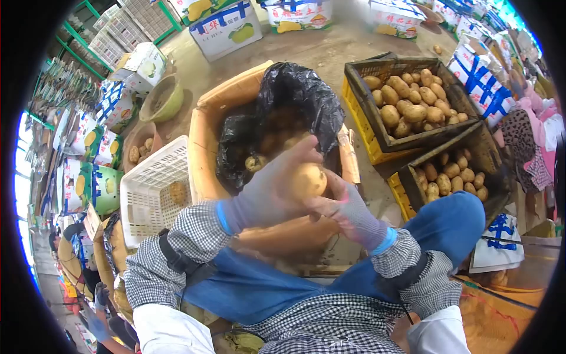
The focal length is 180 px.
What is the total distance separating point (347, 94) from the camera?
783mm

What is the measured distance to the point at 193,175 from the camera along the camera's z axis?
45.7 centimetres

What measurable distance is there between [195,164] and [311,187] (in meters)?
0.376

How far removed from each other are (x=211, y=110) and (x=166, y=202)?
2.129 feet

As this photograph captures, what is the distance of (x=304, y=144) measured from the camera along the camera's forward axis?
23.3cm

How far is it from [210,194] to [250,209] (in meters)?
0.281

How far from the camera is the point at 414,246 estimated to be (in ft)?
0.755

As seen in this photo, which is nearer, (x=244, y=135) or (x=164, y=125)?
(x=244, y=135)

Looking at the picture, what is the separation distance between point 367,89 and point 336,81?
15.74 inches

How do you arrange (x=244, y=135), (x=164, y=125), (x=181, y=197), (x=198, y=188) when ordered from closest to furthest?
(x=198, y=188) < (x=244, y=135) < (x=181, y=197) < (x=164, y=125)

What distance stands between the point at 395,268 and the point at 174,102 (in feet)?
4.241

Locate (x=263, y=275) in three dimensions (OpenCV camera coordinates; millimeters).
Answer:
(-72, 237, 386)

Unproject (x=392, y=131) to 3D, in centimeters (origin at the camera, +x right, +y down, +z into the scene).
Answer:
(42.8, -19.9, 68.7)

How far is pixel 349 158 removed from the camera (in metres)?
0.392

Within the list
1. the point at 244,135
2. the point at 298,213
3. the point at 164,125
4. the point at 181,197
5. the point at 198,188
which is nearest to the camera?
the point at 298,213

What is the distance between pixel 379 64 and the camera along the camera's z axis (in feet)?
2.109

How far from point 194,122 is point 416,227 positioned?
674mm

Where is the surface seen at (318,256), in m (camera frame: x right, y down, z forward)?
(0.098, 0.320, 0.677)

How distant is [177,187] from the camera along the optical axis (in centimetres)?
78.8

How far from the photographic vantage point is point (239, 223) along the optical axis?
24.0 cm

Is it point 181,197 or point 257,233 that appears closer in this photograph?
point 257,233

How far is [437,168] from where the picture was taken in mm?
649

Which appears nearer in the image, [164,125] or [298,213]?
[298,213]
